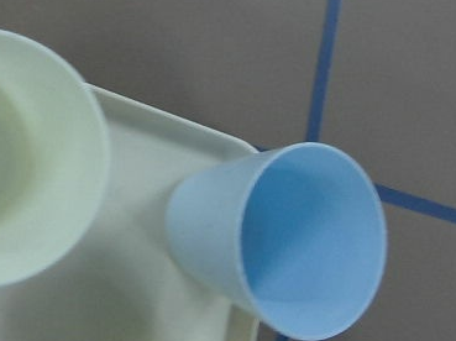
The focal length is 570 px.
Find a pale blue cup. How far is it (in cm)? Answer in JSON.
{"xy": [279, 227], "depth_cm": 28.9}
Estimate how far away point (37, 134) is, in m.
0.25
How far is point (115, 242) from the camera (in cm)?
26.9
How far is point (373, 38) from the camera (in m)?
0.37
